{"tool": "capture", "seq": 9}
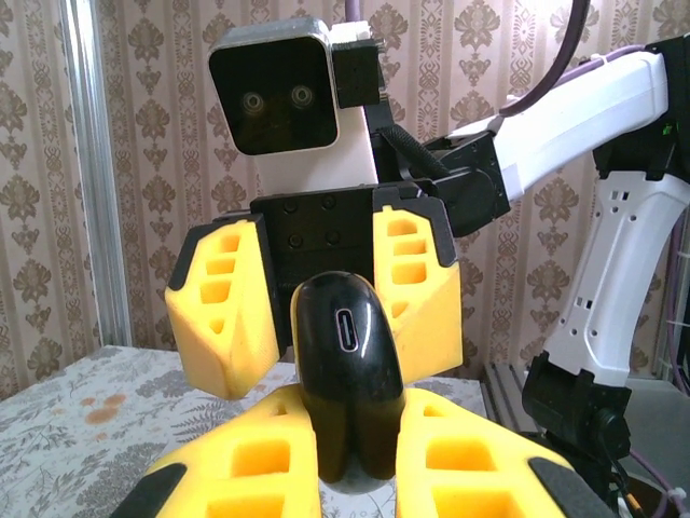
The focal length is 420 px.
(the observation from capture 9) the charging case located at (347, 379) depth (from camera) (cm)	7.4
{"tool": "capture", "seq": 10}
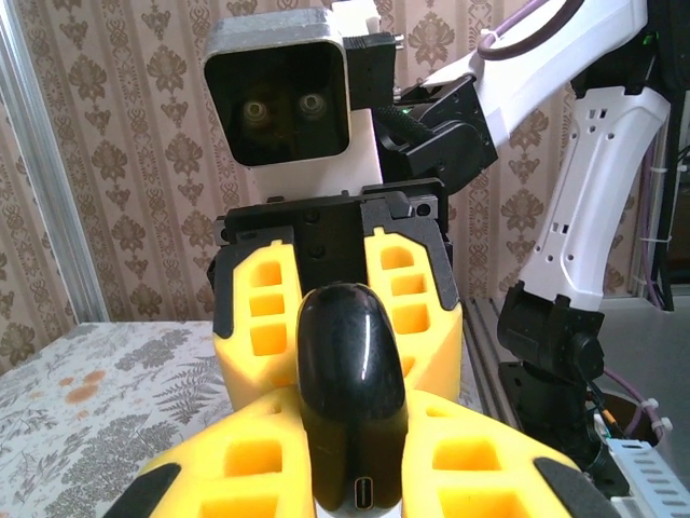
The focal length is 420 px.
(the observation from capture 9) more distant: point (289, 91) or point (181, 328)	point (289, 91)
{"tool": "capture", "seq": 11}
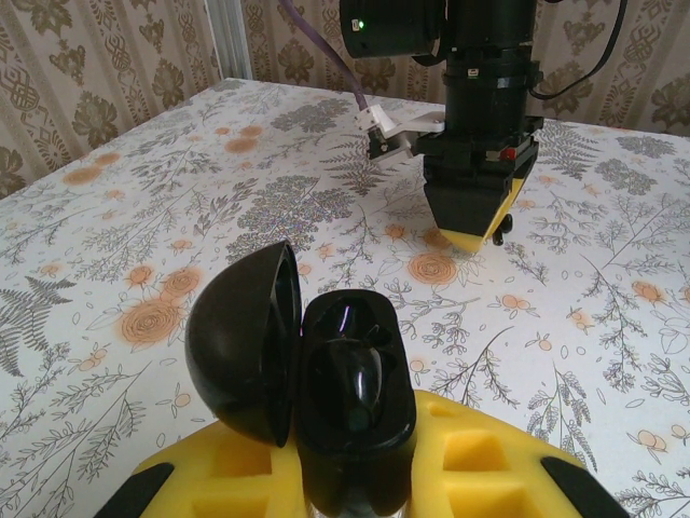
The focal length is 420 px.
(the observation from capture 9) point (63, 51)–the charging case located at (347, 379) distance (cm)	90.3
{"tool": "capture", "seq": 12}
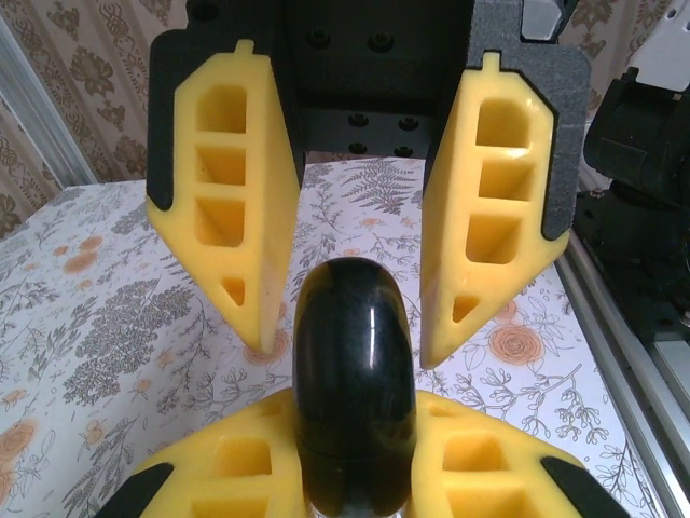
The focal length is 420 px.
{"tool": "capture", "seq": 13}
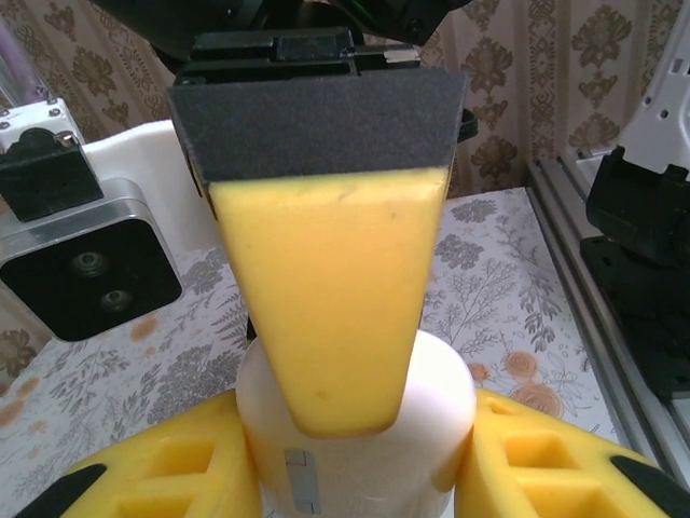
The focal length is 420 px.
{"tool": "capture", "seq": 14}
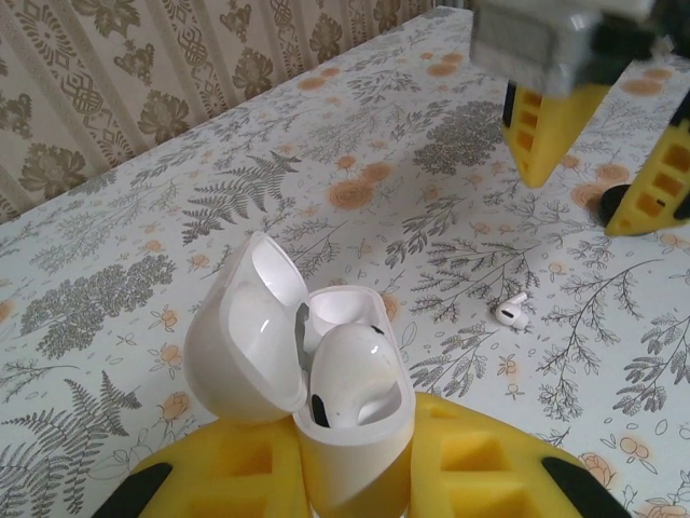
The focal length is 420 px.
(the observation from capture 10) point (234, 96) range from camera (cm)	12.5
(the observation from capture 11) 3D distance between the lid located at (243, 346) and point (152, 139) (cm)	56.0
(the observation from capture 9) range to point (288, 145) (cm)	16.2
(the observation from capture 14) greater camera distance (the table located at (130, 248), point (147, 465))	table located at (130, 248)
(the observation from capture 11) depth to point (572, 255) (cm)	35.1
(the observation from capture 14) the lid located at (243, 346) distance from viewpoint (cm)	6.2
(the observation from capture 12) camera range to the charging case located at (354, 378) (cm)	6.1
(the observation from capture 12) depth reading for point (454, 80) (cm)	9.6
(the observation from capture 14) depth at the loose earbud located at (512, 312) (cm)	28.2
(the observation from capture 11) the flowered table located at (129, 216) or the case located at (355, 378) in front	case
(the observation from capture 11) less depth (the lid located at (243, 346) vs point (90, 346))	lid located at (243, 346)
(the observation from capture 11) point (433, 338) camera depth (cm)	29.0
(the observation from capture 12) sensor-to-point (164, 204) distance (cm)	8.8
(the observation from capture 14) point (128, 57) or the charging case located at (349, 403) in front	charging case located at (349, 403)
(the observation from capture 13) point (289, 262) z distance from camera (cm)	5.0
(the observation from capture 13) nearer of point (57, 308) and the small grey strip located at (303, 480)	small grey strip located at (303, 480)
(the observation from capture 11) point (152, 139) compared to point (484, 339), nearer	point (484, 339)
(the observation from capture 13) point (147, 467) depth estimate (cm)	6.2
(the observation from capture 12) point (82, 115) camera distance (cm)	67.5
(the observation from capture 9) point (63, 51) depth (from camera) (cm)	72.3
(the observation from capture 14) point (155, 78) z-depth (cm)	50.3
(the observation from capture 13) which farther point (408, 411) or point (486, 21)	point (486, 21)
